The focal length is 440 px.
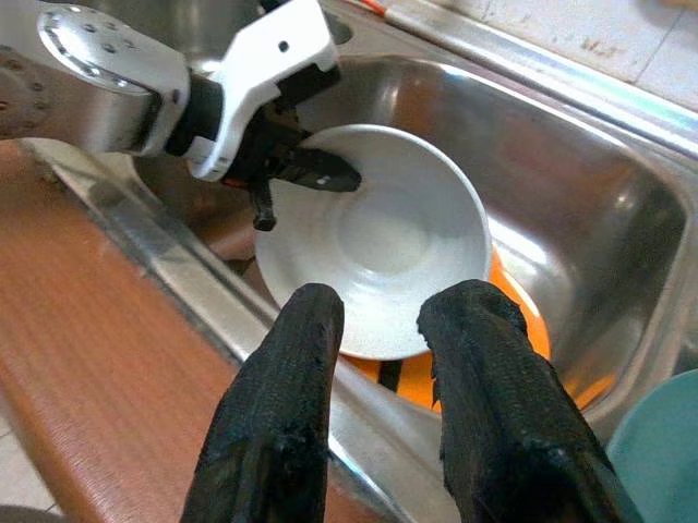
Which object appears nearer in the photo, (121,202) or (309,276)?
(121,202)

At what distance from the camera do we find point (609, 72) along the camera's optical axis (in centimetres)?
46.0

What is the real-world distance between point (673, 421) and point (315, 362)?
6.50 inches

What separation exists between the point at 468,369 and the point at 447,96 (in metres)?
0.466

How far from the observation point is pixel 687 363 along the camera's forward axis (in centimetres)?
21.8

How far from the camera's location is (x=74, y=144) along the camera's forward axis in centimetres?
21.9

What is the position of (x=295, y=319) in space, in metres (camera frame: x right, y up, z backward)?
(-0.010, -0.012, -0.083)

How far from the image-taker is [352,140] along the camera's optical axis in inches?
11.65

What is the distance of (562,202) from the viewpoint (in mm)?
445

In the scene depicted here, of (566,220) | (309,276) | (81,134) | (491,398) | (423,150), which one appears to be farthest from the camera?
(566,220)

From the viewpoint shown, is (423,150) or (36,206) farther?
(423,150)

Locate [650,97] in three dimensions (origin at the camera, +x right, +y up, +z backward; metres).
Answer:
(0.307, 0.160, -0.436)

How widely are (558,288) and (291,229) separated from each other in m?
0.284

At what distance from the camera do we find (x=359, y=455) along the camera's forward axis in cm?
15.6

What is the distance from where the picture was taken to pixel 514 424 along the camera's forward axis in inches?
2.33

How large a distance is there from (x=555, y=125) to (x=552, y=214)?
89mm

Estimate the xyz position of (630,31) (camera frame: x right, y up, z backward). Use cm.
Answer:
(28.6, 22.6, -43.5)

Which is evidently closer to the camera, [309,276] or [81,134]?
[81,134]

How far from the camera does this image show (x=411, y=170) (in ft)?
1.000

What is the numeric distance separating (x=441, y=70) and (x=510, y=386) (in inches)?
18.86

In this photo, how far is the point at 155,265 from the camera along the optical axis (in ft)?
0.705

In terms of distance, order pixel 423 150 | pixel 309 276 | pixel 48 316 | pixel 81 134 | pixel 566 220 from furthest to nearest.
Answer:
1. pixel 566 220
2. pixel 309 276
3. pixel 423 150
4. pixel 81 134
5. pixel 48 316
